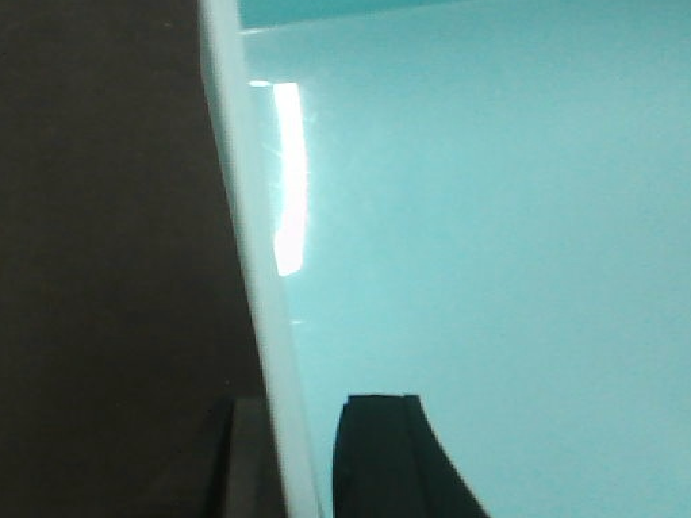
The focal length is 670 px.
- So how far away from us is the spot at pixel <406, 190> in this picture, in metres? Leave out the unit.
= 0.210
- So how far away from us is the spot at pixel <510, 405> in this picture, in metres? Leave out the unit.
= 0.205
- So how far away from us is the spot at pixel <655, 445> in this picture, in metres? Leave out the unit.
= 0.211
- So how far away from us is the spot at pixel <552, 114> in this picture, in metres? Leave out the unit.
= 0.226
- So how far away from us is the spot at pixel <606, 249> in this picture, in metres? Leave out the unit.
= 0.222
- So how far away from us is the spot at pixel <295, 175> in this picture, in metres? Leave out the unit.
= 0.204
